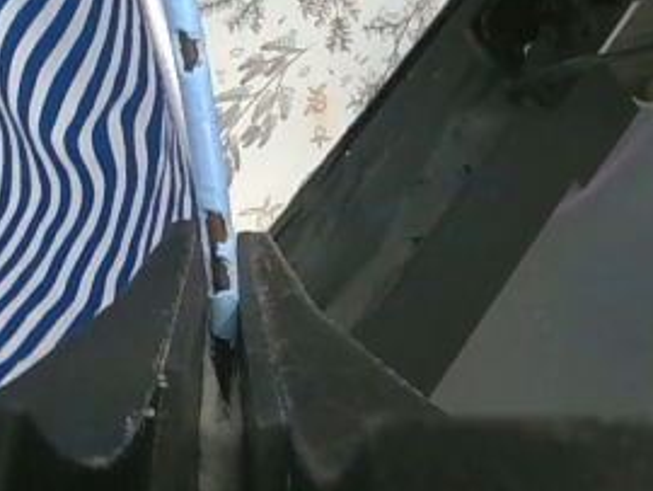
Q: Which one is closer to the lens, the spot at (501, 252) or the spot at (344, 349), in this image?
A: spot at (344, 349)
Q: How far away does the spot at (540, 185) sit from the point where this was shot, in centimeters?
A: 53.3
Q: Could you estimate how far the spot at (206, 305) is from the camera, in centimeters?
A: 12.3
Q: Which lies at the greater depth: the spot at (218, 284) or the spot at (344, 240)?
A: spot at (344, 240)
Q: distance from the spot at (206, 305) to the spot at (540, 185), in centimeters?
A: 43.3
Q: What's the camera's distance to the spot at (269, 81), in centimeters?
A: 45.2
